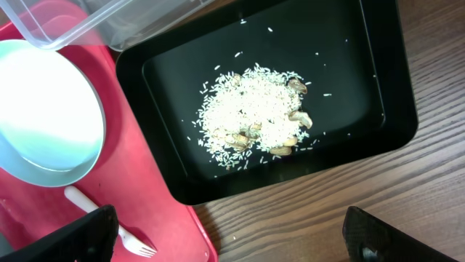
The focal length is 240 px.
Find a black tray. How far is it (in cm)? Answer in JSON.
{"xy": [365, 116], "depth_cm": 26.5}
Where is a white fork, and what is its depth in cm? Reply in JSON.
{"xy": [133, 244], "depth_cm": 33.9}
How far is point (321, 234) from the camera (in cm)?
31.3
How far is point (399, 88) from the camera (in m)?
0.23
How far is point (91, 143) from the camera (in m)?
0.31
